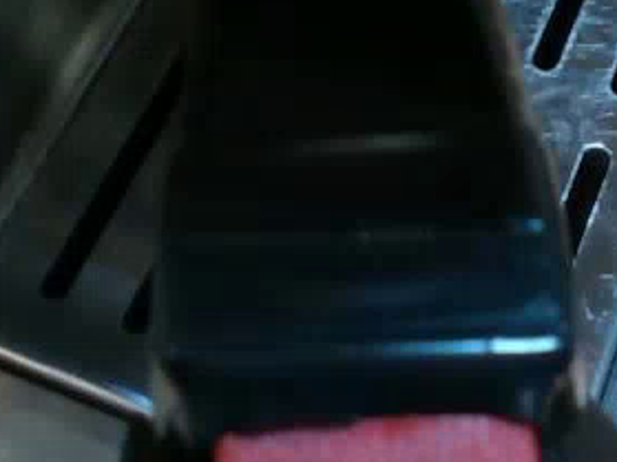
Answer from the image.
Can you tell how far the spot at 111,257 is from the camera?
9.3 inches.

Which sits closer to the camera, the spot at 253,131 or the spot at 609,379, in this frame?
The spot at 253,131.

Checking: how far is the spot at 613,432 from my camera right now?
3.9 inches.

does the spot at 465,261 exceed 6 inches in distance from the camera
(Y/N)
N.

